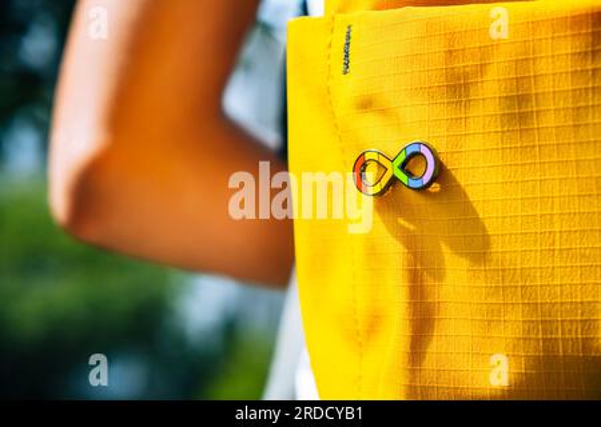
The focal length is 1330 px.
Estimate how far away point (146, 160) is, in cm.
54.3
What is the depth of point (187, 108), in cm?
54.9
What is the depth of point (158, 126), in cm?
54.2
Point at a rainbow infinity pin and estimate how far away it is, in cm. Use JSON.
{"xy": [395, 170], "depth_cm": 43.8}
